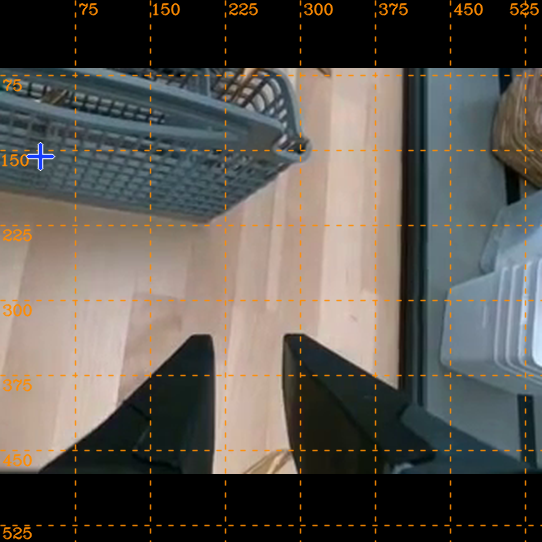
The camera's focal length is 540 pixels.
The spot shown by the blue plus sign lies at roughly 37.5cm from the camera.
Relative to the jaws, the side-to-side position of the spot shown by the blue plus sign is 11.9cm left.
